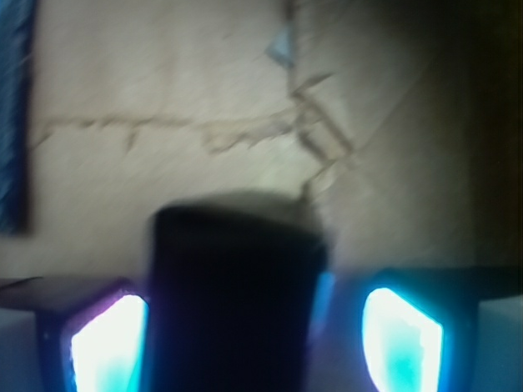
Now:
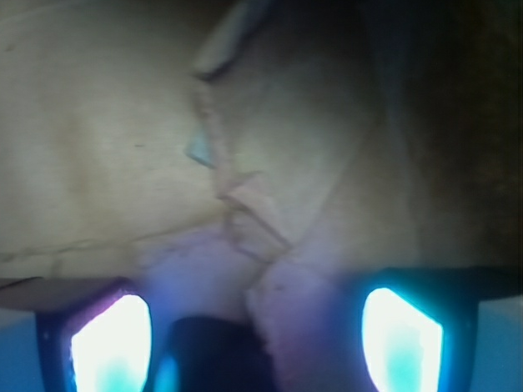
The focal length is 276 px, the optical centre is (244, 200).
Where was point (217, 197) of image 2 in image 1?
[290, 95]
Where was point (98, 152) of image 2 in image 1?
[188, 37]
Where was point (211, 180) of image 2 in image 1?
[286, 79]
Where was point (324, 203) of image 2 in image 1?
[388, 117]
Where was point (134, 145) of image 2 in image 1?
[221, 36]
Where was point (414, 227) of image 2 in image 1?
[467, 155]
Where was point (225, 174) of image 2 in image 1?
[301, 74]
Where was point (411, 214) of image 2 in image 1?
[465, 142]
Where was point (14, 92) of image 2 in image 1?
out of view
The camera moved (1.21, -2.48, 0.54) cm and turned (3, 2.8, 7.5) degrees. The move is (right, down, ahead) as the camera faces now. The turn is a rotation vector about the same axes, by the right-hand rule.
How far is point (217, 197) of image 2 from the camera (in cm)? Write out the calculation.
In image 1: (290, 95)
Lens distortion: small
Corrected for the turn = (290, 95) rotated by (-3, -2.8, -7.5) degrees = (263, 108)
Parallax in y = 108 − 197 = -89 px
Pixels from centre = 108 − 200 = -92 px
Depth = (focal length × move down − pixels from centre × move ahead) ÷ parallax = (276 × (-2.48) − (-92) × 0.54) ÷ (-89) = (-684.48 − (-49.68)) ÷ (-89) = -634.8 ÷ (-89) = 7.1 cm
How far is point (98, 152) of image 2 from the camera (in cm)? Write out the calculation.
In image 1: (188, 37)
Lens distortion: small
Corrected for the turn = (188, 37) rotated by (-3, -2.8, -7.5) degrees = (156, 63)
Parallax in y = 63 − 152 = -89 px
Pixels from centre = 63 − 200 = -137 px
Depth = (focal length × move down − pixels from centre × move ahead) ÷ parallax = (276 × (-2.48) − (-137) × 0.54) ÷ (-89) = (-684.48 − (-73.98)) ÷ (-89) = -610.5 ÷ (-89) = 6.9 cm
